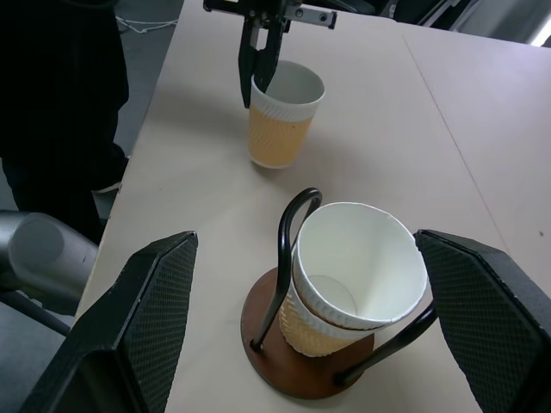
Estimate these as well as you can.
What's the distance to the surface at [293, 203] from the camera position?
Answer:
Around 181 millimetres.
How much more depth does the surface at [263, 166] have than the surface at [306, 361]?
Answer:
Around 101 millimetres.
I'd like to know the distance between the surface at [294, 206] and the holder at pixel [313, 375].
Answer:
Around 138 millimetres.
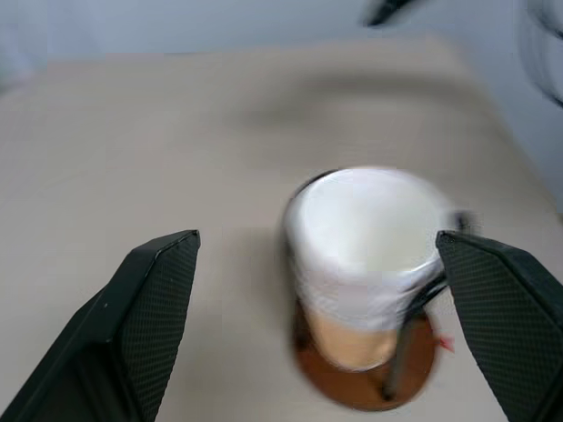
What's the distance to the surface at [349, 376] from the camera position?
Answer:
Around 235 millimetres.
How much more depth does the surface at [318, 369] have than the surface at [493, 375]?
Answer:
Around 163 millimetres.
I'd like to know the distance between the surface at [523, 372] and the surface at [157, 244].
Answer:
Around 80 millimetres.
